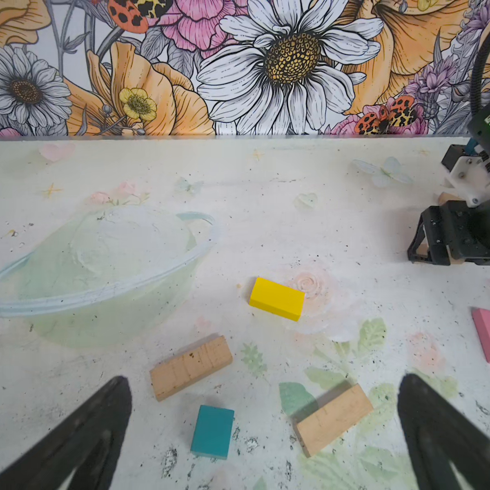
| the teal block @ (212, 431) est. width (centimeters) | 3.0 |
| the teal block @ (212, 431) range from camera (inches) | 8.8 |
